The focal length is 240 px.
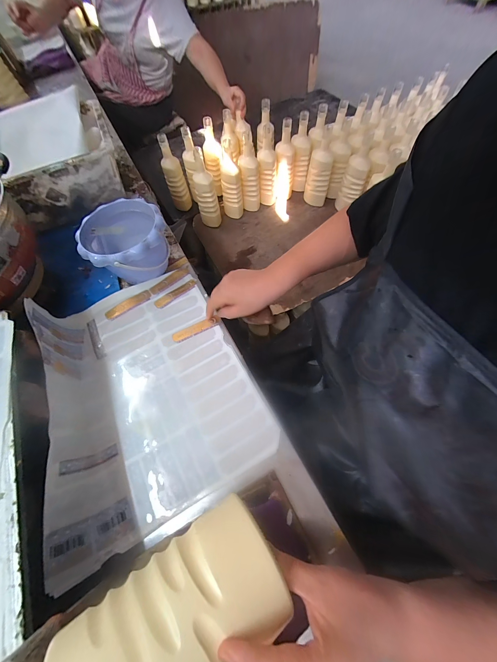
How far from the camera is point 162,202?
103.3cm

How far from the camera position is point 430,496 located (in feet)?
0.67

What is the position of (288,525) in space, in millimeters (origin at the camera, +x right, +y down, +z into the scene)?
(48, 235, 286)

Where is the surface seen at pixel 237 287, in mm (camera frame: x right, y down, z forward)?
(-18, -72, 387)

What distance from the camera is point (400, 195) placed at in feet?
0.74

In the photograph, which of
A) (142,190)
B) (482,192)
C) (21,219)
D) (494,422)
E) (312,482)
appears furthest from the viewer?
(142,190)

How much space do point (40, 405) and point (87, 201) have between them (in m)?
0.51

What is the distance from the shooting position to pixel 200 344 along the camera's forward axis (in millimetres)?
440

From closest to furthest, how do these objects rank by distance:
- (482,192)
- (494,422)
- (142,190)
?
(494,422) < (482,192) < (142,190)

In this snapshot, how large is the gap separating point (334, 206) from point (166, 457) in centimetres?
108.7

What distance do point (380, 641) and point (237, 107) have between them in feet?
4.54

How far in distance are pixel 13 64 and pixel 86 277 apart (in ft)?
4.48

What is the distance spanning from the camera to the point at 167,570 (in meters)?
0.21

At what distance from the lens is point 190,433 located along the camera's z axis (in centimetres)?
37.1

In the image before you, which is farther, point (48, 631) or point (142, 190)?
point (142, 190)

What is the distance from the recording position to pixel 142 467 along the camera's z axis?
35.8cm

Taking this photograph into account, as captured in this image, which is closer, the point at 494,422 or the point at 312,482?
the point at 494,422

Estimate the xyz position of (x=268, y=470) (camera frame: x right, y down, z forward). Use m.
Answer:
(0.029, 0.201, 0.343)

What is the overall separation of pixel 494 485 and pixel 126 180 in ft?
2.99

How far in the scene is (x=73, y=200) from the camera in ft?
1.87

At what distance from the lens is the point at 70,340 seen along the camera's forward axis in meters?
0.44

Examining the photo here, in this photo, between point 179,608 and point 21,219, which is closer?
point 179,608

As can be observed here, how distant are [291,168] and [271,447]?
1.00 m
